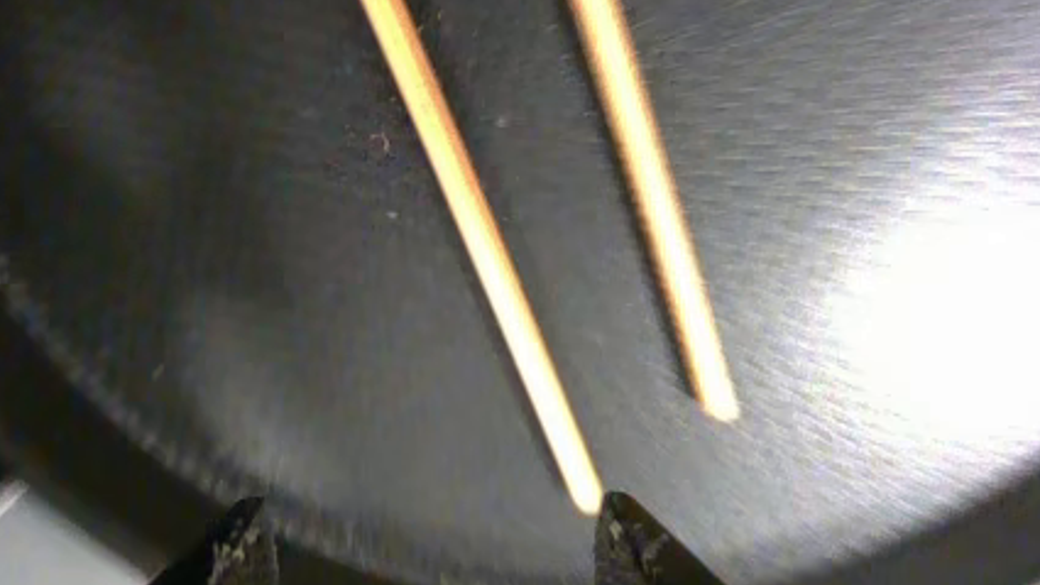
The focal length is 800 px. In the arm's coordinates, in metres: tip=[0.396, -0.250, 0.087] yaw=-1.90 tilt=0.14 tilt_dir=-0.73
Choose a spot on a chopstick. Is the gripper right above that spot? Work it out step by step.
Chopstick: at (485, 263)
Where the gripper would land: (416, 277)
Error right in the image ≈ 0.016 m
Error up in the image ≈ 0.003 m
Image right, in the arm's axes = (cos(yaw), sin(yaw)) = (cos(-1.90), sin(-1.90)) = (-0.323, -0.946)
Image up, in the arm's axes = (-sin(yaw), cos(yaw)) = (0.946, -0.323)
Move = error right × image right + error up × image up = 0.016 × (-0.323, -0.946) + 0.003 × (0.946, -0.323) = (-0.002, -0.016) m
Goal = tip + move = (0.396, -0.250) + (-0.002, -0.016) = (0.394, -0.266) m
Length of the move = √((-0.002)² + (-0.016)²) = 0.016 m
Lined up (within 0.02 m)? 0.016 < 0.02, so yes
